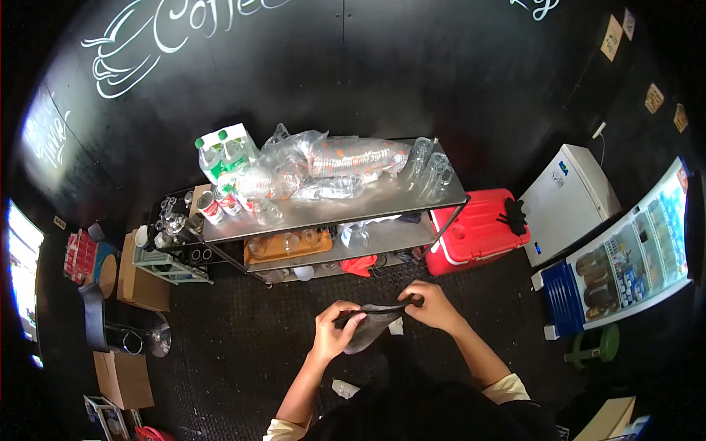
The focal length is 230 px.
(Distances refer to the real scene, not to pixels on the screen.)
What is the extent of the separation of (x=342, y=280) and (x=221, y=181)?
3.131 feet

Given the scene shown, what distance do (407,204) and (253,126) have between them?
625 mm

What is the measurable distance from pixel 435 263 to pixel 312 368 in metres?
1.052

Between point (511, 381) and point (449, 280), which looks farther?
point (449, 280)

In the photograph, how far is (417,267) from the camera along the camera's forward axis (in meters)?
1.402

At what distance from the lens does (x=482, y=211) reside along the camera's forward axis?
3.836ft

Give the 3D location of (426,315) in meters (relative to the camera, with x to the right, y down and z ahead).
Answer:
(0.123, 0.157, 0.368)

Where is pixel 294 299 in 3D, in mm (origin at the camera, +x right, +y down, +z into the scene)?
(-397, 453, 1335)

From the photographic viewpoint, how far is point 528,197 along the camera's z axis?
4.177 ft

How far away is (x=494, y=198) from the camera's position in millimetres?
1210

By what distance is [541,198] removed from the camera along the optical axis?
3.887ft

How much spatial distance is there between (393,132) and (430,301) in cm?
72.7

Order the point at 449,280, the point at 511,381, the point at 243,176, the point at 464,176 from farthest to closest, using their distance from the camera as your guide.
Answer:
the point at 449,280 > the point at 464,176 > the point at 243,176 > the point at 511,381

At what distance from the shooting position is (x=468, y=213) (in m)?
1.147

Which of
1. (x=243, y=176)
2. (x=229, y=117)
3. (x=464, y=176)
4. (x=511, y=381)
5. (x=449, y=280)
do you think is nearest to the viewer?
(x=511, y=381)

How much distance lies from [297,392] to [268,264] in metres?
0.802

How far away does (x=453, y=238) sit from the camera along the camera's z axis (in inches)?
42.49

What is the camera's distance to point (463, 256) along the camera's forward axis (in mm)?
1045

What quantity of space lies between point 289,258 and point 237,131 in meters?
0.655

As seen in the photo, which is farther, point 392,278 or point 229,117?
point 392,278

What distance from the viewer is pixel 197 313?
1.207m

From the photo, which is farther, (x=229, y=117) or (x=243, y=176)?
(x=229, y=117)

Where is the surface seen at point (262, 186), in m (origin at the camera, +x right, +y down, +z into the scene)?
(-0.276, -0.119, 0.609)
